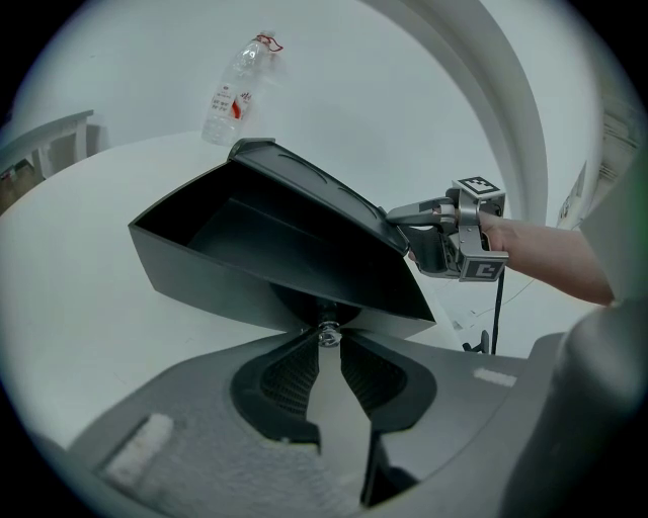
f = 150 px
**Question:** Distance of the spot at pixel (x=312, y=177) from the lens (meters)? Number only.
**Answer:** 0.182

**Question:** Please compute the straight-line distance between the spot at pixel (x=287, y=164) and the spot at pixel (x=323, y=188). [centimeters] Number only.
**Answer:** 5.4

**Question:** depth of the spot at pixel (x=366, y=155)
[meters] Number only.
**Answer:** 0.393

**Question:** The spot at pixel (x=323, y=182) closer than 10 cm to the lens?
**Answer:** no

